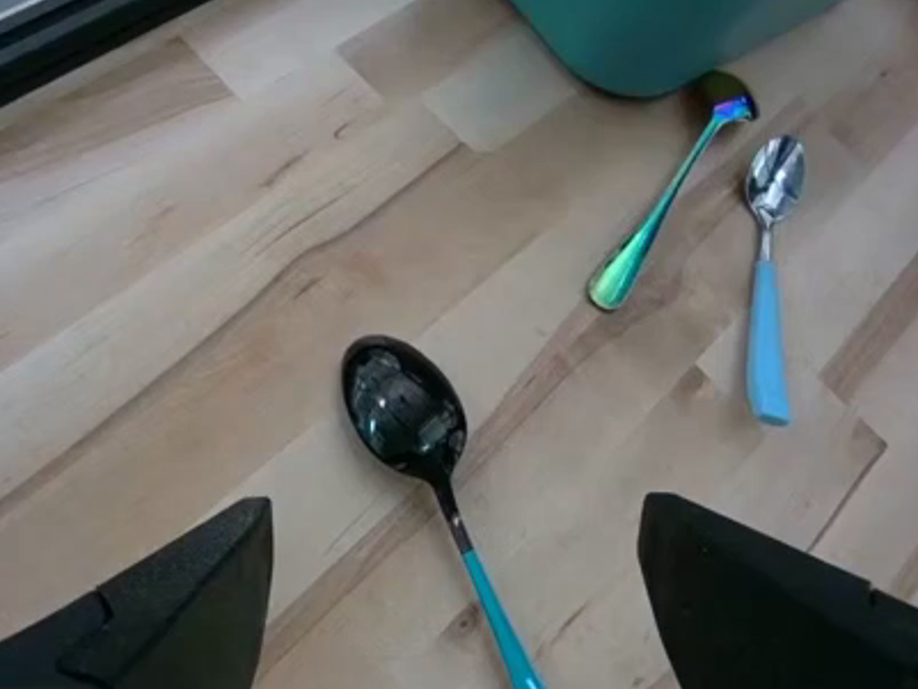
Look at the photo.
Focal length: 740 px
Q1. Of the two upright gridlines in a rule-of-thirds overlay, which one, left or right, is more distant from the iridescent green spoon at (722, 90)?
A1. left

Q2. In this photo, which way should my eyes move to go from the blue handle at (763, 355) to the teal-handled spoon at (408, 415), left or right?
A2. left

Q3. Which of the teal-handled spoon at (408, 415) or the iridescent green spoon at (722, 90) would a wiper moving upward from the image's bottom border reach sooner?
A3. the teal-handled spoon

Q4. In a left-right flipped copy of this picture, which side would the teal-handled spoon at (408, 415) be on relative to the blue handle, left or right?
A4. right

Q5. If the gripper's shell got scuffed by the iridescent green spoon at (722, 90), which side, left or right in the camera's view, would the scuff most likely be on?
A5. right

